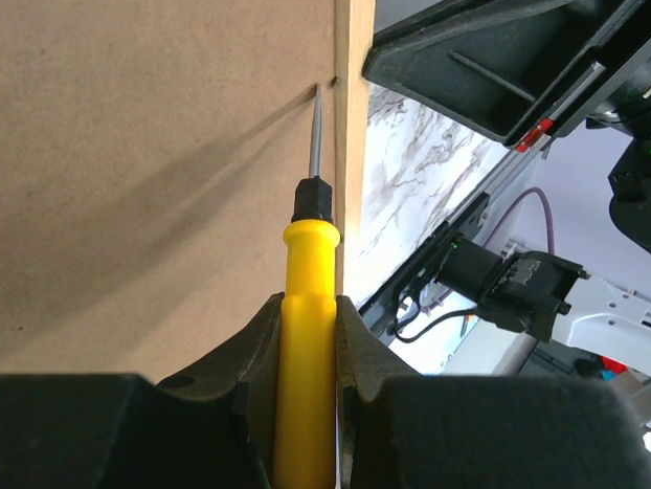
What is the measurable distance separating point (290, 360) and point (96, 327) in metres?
0.09

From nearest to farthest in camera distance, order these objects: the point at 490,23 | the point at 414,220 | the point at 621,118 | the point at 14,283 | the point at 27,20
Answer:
the point at 27,20, the point at 14,283, the point at 490,23, the point at 621,118, the point at 414,220

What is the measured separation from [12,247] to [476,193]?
48.9 cm

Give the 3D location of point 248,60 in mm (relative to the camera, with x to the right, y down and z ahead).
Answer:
(-26, -61, 138)

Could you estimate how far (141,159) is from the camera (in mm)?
125

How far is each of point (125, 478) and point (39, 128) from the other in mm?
98

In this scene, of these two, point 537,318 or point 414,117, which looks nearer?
point 414,117

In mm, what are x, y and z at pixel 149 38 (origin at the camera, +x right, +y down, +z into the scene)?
(-46, -54, 109)

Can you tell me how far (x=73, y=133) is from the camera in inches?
4.15

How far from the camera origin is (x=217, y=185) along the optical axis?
0.16 meters

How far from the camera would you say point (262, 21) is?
0.440ft

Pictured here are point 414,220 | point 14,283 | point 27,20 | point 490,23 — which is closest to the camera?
point 27,20

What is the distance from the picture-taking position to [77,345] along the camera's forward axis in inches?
5.49

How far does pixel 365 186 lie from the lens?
0.29 meters

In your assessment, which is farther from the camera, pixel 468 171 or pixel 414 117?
pixel 468 171

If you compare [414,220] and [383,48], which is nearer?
[383,48]

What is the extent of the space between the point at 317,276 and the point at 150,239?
0.206 ft

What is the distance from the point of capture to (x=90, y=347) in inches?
5.70

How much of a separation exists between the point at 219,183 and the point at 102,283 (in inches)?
2.11

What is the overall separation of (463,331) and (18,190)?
0.89m

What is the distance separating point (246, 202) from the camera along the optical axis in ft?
0.57

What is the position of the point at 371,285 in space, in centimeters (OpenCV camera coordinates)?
(4.3, 3.9, 38.8)

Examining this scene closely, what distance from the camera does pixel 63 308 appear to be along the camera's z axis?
0.13 metres
